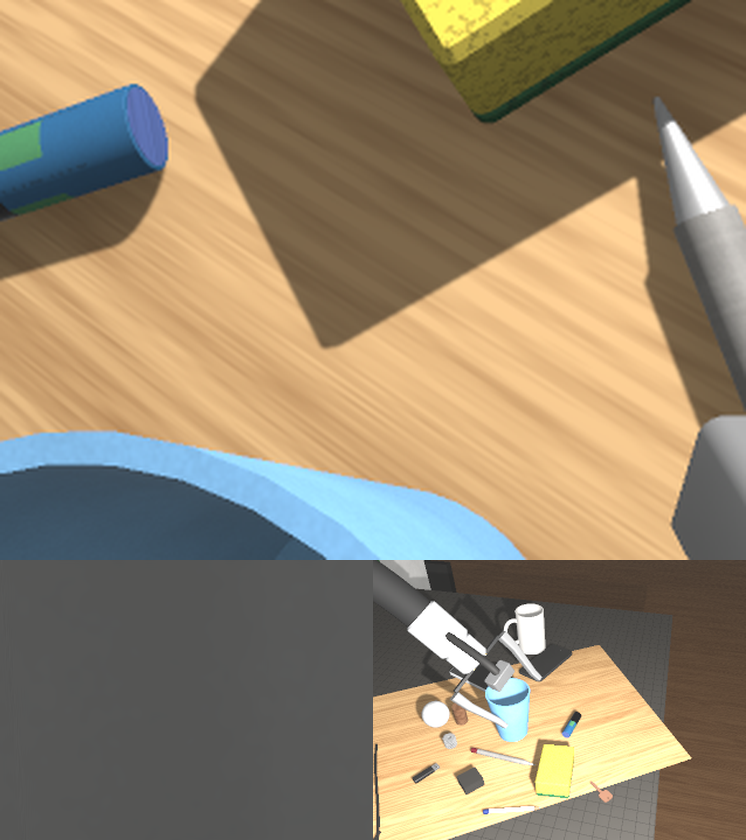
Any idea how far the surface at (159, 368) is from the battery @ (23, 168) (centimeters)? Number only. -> 5.0
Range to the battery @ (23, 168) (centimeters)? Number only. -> 20.3
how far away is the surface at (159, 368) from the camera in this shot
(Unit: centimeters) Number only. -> 20.9
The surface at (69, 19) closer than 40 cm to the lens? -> yes
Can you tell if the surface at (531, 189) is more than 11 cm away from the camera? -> yes
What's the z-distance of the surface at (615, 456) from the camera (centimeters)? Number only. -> 18.4
